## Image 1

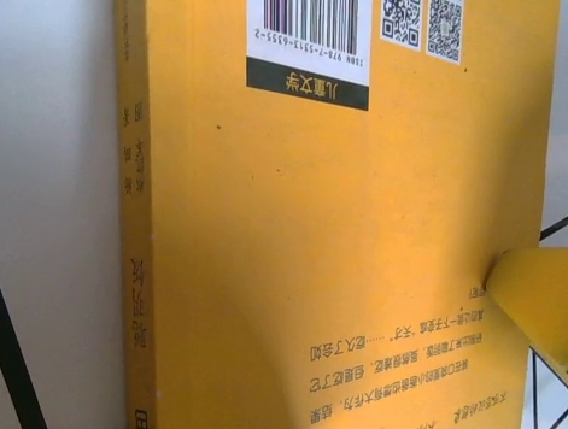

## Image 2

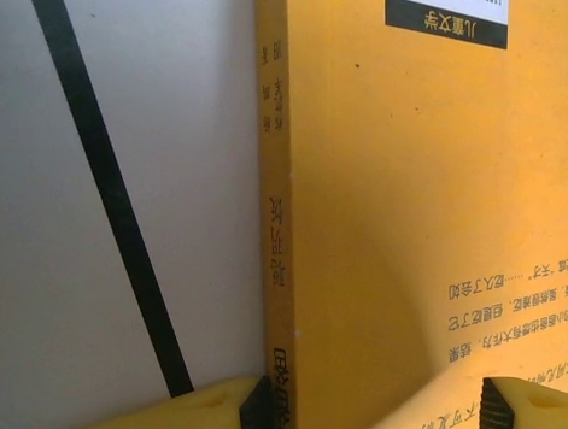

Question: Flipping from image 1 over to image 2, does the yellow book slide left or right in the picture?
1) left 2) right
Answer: 2

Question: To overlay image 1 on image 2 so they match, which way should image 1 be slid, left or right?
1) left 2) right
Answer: 2

